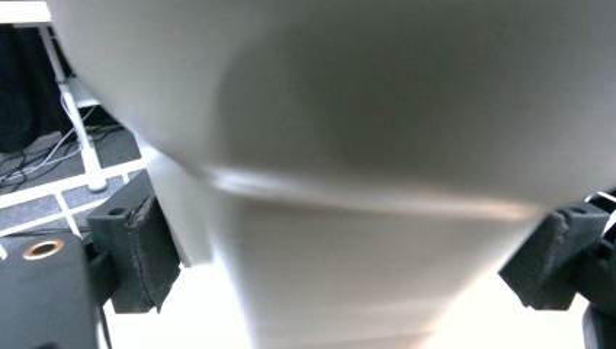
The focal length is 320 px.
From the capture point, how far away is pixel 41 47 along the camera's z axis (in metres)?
1.35

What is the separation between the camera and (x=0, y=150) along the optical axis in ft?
5.02

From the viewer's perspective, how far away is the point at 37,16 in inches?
43.13

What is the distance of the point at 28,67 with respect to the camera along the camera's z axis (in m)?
1.45

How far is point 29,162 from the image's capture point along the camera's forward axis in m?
1.53

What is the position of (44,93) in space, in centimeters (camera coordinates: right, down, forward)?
(-129.6, -39.8, 153.6)

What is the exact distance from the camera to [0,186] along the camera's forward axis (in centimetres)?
136.9

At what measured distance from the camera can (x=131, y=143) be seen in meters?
1.78

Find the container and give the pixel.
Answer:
[363, 146]

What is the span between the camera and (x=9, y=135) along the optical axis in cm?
152.8

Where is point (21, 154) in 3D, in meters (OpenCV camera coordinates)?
(-1.445, -0.100, 1.575)
